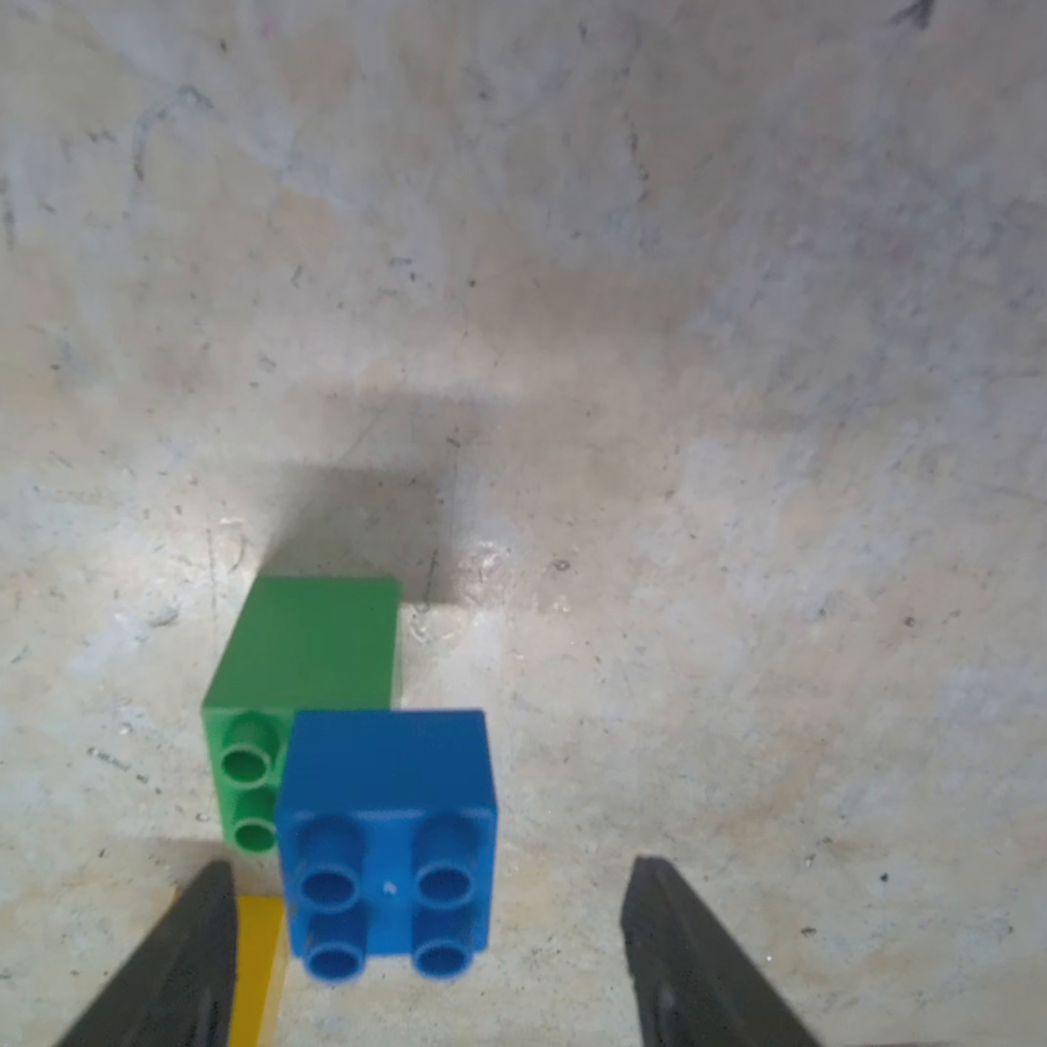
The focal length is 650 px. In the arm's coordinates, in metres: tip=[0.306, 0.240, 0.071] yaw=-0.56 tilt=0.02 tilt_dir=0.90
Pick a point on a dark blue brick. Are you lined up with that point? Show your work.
Dark blue brick: pixel (387, 840)
Going straight down, the gripper lands at: (446, 873)
Offset right in the picture ~ -0.009 m
Offset up in the picture ~ 0.004 m
Picture right, in the arm's axes = (cos(yaw), sin(yaw)) = (cos(-0.56), sin(-0.56)) = (0.847, -0.531)
Picture up, in the arm's axes = (-sin(yaw), cos(yaw)) = (0.531, 0.847)
Move = offset right * picture right + offset up * picture up = -0.009 * (0.847, -0.531) + 0.004 * (0.531, 0.847) = (-0.005, 0.008) m
Target = tip + move = (0.306, 0.240) + (-0.005, 0.008) = (0.301, 0.248) m
Distance to move = sqrt((-0.005)**2 + 0.008**2) = 0.009 m
Lined up (within 0.02 m)? 0.009 < 0.02, so yes
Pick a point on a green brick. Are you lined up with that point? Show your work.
Green brick: pixel (305, 661)
Going straight down, the gripper lands at: (446, 873)
Offset right in the picture ~ -0.027 m
Offset up in the picture ~ 0.010 m
Picture right, in the arm's axes = (cos(yaw), sin(yaw)) = (cos(-0.56), sin(-0.56)) = (0.847, -0.531)
Picture up, in the arm's axes = (-sin(yaw), cos(yaw)) = (0.531, 0.847)
Move = offset right * picture right + offset up * picture up = -0.027 * (0.847, -0.531) + 0.010 * (0.531, 0.847) = (-0.018, 0.023) m
Target = tip + move = (0.306, 0.240) + (-0.018, 0.023) = (0.288, 0.263) m
Distance to move = sqrt((-0.018)**2 + 0.023**2) = 0.029 m
Lined up (within 0.02 m)? 0.029 >= 0.02, so no
